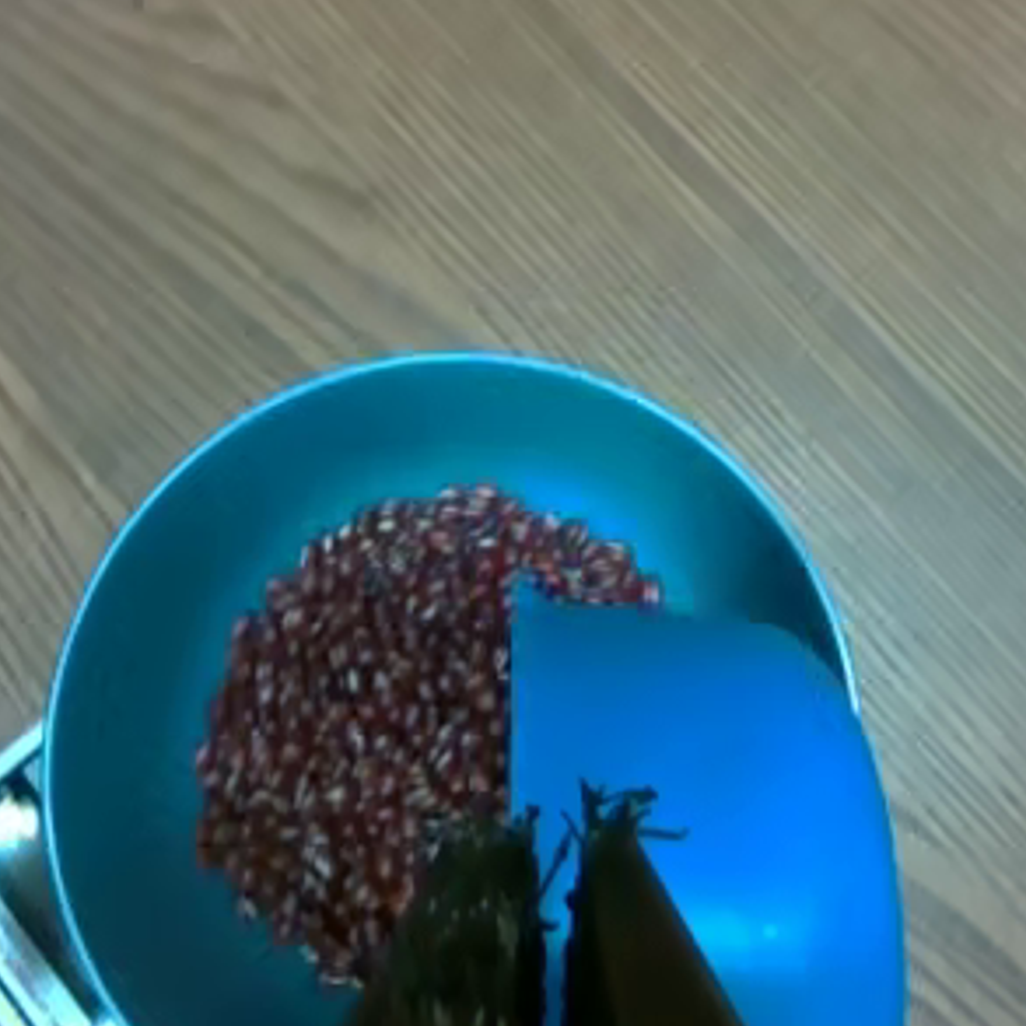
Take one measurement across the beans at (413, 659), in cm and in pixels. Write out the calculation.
True size ≈ 11.7 cm
Edge pixels: (233, 886), (532, 511)
Apparent size = √((532 − 233)² + (886 − 511)²) = 480 px
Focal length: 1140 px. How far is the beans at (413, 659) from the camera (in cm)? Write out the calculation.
Distance from the camera = focal length × true size ÷ apparent size = 1140 × 11.7 ÷ 480 = 27.8 cm
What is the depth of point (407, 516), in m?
0.30
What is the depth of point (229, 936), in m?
0.26
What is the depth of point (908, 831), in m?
0.33
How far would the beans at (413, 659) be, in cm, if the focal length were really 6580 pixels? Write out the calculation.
Distance from the camera = focal length × true size ÷ apparent size = 6580 × 11.7 ÷ 480 = 160.4 cm
